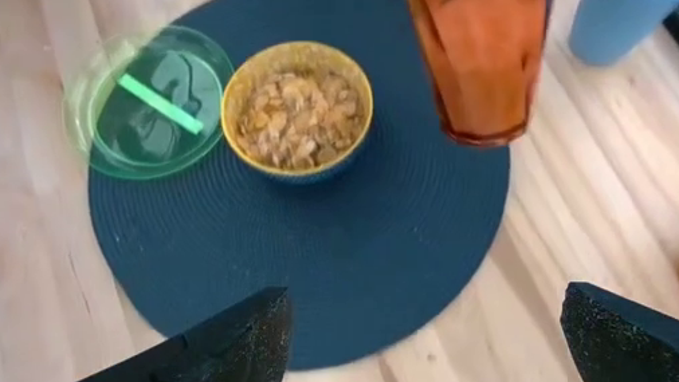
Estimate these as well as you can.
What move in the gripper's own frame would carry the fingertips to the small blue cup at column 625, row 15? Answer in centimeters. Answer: Right 17.9 cm; up 8.8 cm; forward 29.3 cm.
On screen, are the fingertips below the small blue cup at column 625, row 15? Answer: Yes.
